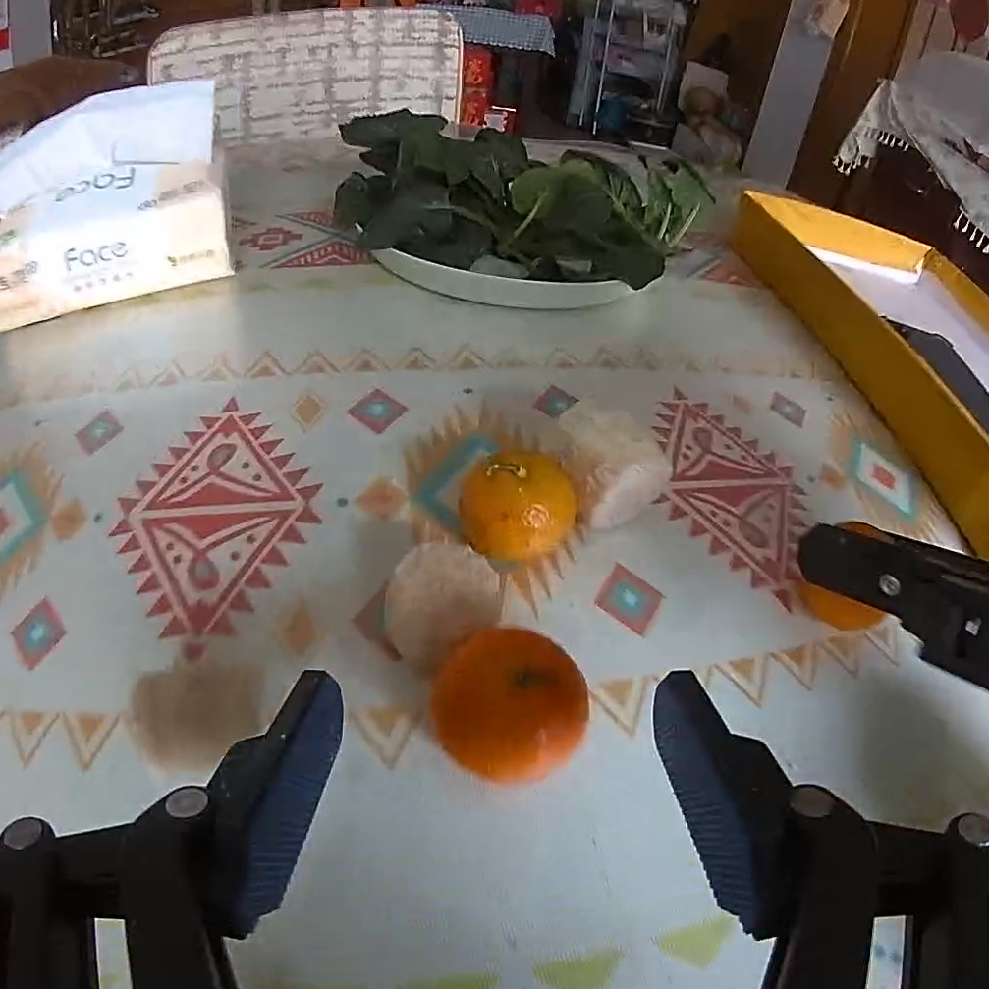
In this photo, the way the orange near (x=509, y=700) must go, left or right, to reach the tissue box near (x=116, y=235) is left.
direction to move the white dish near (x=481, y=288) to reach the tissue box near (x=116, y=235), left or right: left
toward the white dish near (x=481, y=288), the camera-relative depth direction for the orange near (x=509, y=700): farther
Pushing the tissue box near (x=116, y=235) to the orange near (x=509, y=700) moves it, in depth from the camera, closer
